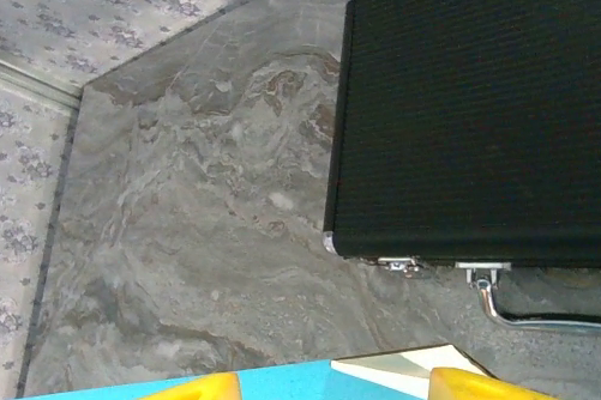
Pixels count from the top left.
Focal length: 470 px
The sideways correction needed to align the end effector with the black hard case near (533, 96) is 11.1 centimeters right.
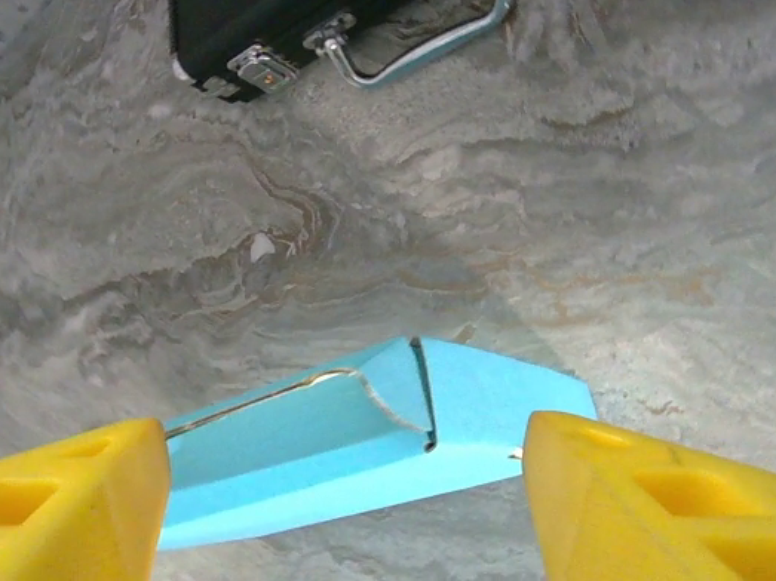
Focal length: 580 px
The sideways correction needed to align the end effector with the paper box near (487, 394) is 4.1 centimeters right.
